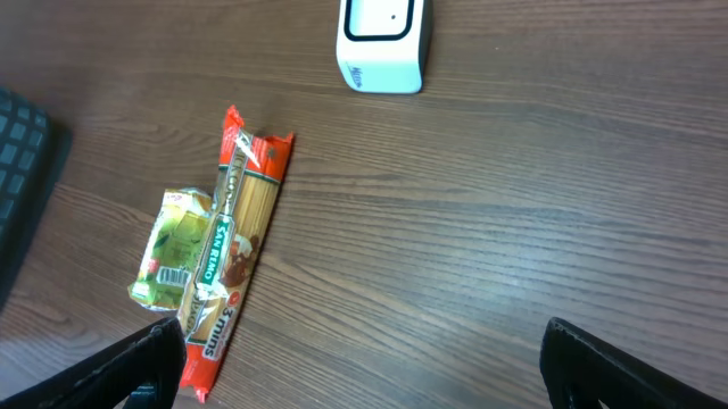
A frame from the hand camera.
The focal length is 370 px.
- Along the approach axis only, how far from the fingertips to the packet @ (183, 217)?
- approx. 29.3 cm
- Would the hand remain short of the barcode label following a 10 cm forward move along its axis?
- yes
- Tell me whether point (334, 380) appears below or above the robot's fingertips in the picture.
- below
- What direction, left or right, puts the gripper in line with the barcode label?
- left
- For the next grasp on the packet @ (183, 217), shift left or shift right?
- left
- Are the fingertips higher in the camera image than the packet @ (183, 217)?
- no
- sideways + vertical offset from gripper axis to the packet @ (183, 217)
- 20.0 cm to the left / 11.4 cm down
